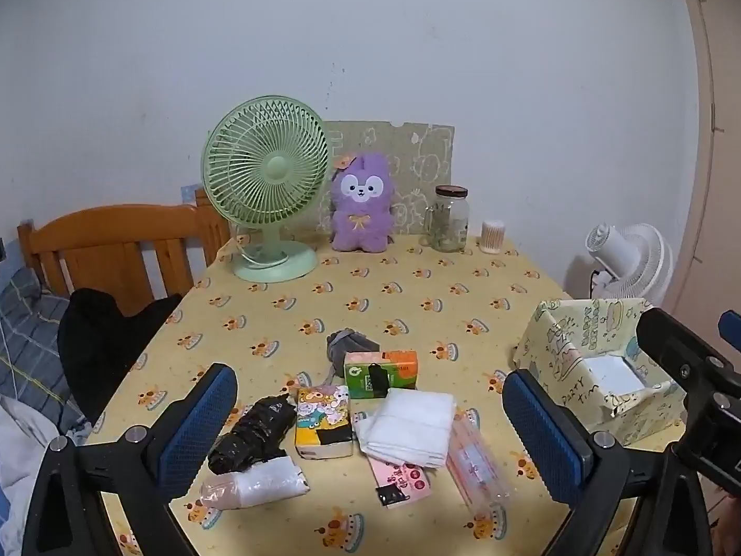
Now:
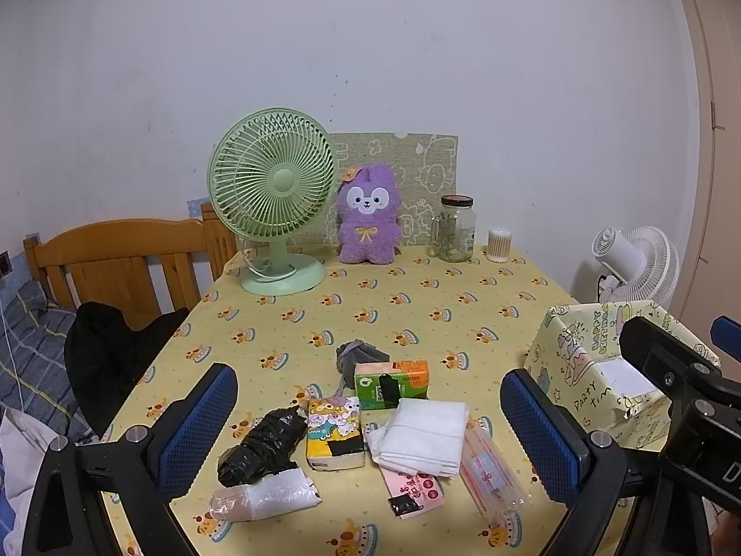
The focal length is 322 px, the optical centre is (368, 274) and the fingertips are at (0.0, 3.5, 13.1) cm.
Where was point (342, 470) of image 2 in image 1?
[330, 458]
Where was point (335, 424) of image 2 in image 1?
[323, 412]
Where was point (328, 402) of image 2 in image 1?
[318, 391]
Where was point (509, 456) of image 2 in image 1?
[496, 449]
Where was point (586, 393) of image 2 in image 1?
[574, 388]
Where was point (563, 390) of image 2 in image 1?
[551, 385]
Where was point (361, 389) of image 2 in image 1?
[350, 378]
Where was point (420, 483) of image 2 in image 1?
[407, 473]
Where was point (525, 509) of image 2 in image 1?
[511, 502]
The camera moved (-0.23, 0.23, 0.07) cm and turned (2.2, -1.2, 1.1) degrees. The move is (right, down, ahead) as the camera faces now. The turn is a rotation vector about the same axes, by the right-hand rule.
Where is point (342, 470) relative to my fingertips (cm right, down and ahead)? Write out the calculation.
In image 1: (330, 458)
Lens distortion: too large to triangulate
Depth by eye: about 25.0 cm
Right of the camera: about -2.4 cm
Down from the camera: about 17.5 cm
Offset = (right, down, depth) - fingertips = (-2.4, 17.5, 25.0) - (0.0, 3.5, 13.1) = (-2.4, 14.0, 11.9) cm
If I closed now, would that point be between the fingertips? no
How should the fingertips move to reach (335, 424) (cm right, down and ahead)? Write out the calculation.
In image 1: (323, 412)
Lens distortion: small
With the camera's turn undone = (323, 412) rotated by (-2.2, 1.2, -1.1) degrees = (332, 427)
Shift in x = 332 - 335 = -3 px, too small to triangulate
Depth by eye: about 27.3 cm
Right of the camera: about -3.1 cm
Down from the camera: about 13.8 cm
Offset = (right, down, depth) - fingertips = (-3.1, 13.8, 27.3) - (0.0, 3.5, 13.1) = (-3.1, 10.3, 14.2) cm
If I closed now, would that point be between the fingertips? no
